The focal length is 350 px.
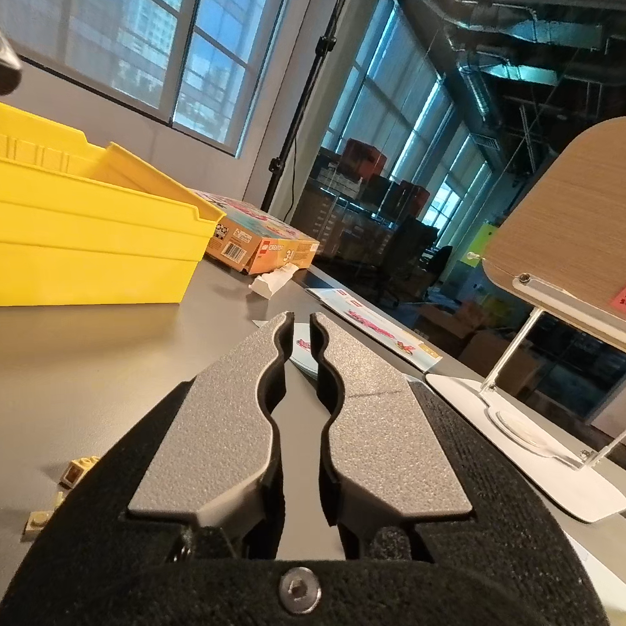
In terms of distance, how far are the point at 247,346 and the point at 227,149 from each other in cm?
380.8

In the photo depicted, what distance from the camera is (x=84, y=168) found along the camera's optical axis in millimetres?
411

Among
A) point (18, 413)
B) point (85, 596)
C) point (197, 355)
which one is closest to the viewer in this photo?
point (85, 596)

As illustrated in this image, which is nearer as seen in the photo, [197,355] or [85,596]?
[85,596]

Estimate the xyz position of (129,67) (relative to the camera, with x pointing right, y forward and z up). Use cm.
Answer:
(-132.7, 268.7, 173.6)

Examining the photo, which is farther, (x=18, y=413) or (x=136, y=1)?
(x=136, y=1)

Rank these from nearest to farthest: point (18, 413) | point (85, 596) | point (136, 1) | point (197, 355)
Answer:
point (85, 596) < point (18, 413) < point (197, 355) < point (136, 1)

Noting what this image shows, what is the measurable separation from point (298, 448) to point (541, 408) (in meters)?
3.628

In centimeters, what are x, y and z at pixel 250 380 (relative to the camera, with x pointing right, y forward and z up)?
(-1.7, 9.5, -1.9)

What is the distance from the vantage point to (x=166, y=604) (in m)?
0.044

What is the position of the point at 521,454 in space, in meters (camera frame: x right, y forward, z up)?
(0.232, 0.382, -0.160)

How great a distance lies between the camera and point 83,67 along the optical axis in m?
2.490

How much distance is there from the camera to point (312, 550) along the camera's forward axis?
0.172 meters

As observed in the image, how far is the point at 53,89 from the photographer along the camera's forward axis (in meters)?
2.379

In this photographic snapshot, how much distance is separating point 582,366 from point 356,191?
10.089 feet

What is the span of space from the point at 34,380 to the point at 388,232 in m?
5.137

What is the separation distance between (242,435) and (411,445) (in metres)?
0.038

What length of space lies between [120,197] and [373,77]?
5.056 metres

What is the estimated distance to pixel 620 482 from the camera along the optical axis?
1.461 ft

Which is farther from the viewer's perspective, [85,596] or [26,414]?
[26,414]

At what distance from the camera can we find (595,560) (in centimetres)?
26.9

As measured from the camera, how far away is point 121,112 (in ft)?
8.881

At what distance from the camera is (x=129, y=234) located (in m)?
0.276
